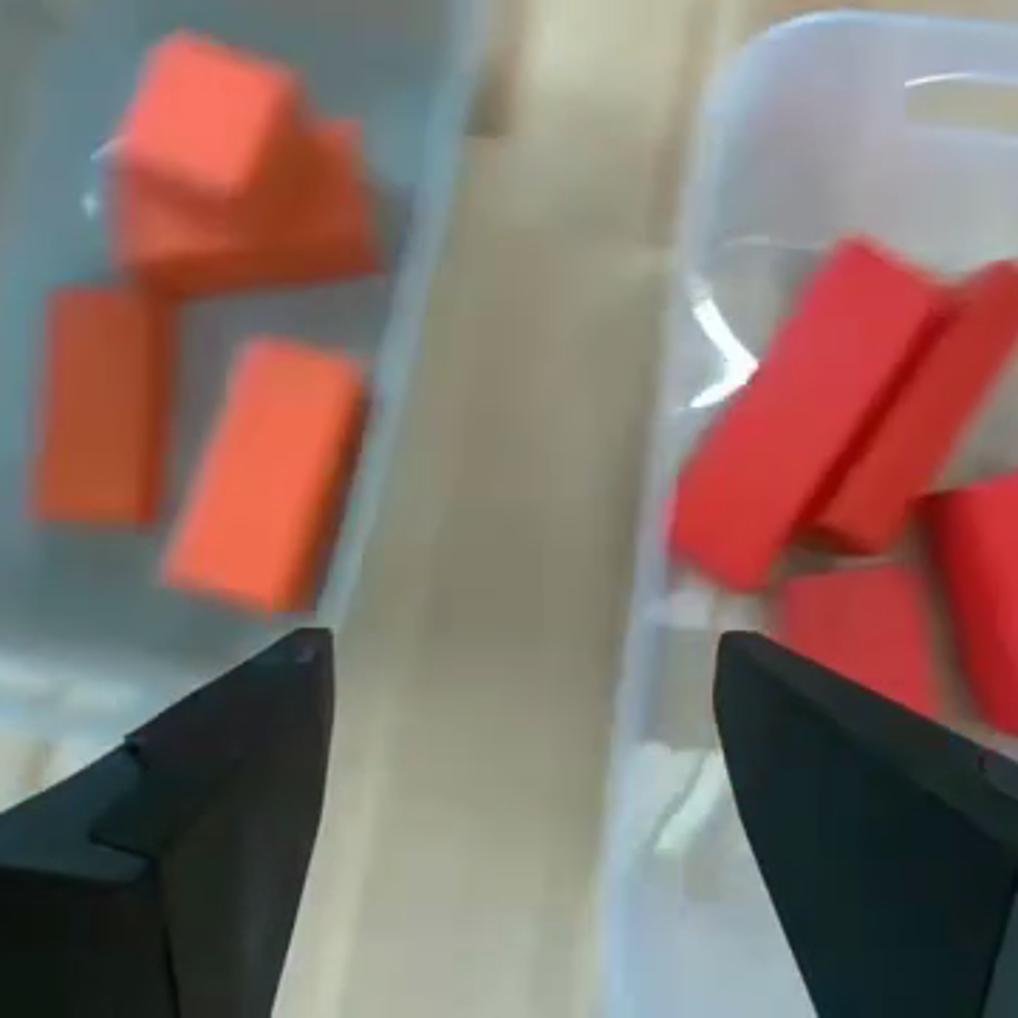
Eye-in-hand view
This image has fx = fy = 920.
Q1. Hey, how wide's the orange block seen at column 261, row 513, in cm? Round it. Use a full sentence.
A1. In reality, the orange block seen at column 261, row 513 is 3 cm wide.

Q2. How long is the orange block seen at column 261, row 513 at its longest point, in cm? Round it. Use a full sentence.
A2. Lengthwise, the orange block seen at column 261, row 513 comes in at around 6 cm.

Q3. I want to know how far the orange block seen at column 261, row 513 is from the camera. Use cm. Round it. Use a full sentence.
A3. The orange block seen at column 261, row 513 lies at roughly 21 cm from the camera.

